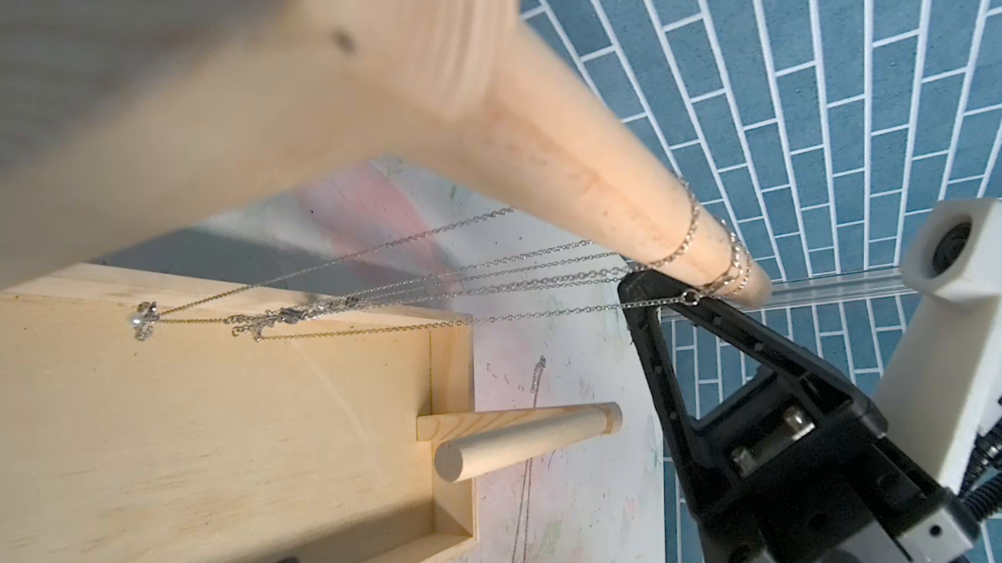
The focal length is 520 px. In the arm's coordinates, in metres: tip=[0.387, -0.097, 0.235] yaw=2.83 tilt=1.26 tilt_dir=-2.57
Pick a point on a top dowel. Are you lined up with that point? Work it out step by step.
Top dowel: pixel (582, 172)
Going straight down, the gripper lands at: (24, 522)
Gap right in the image ≈ -0.039 m, ignoring height (the point only appears right of the landing spot because of the viewpoint)
Gap up in the image ≈ 0.049 m
Image right, in the arm's axes = (cos(yaw), sin(yaw)) = (cos(2.83), sin(2.83)) = (-0.952, 0.307)
Image up, in the arm's axes = (-sin(yaw), cos(yaw)) = (-0.307, -0.952)
Move = gap right · image right + gap up · image up = -0.039 · (-0.952, 0.307) + 0.049 · (-0.307, -0.952) = (0.022, -0.059) m
Target = tip + move = (0.387, -0.097) + (0.022, -0.059) = (0.409, -0.156) m
Distance to move = √(0.022² + (-0.059)²) = 0.063 m
Lined up (within 0.02 m)? 0.063 ≥ 0.02, so no
